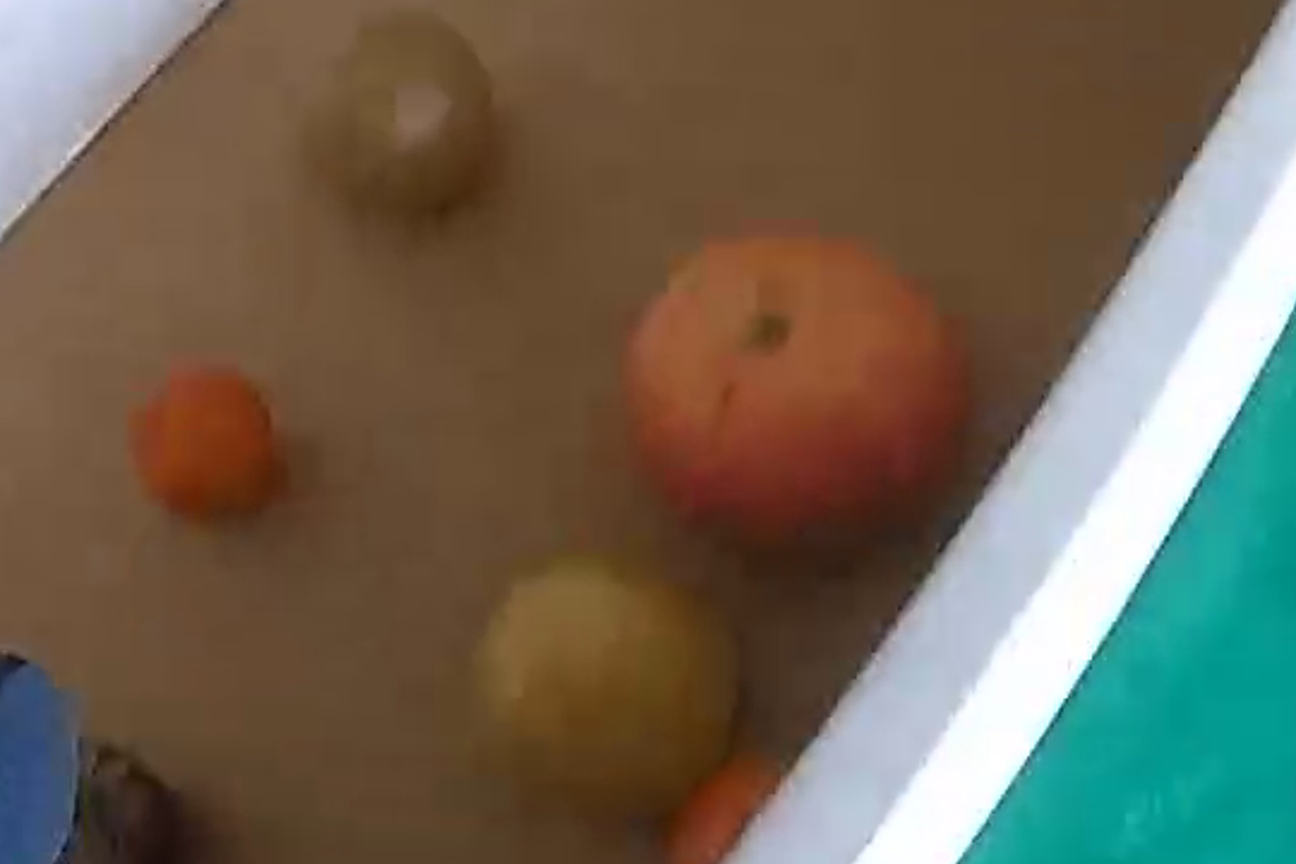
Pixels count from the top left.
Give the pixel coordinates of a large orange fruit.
x=793, y=378
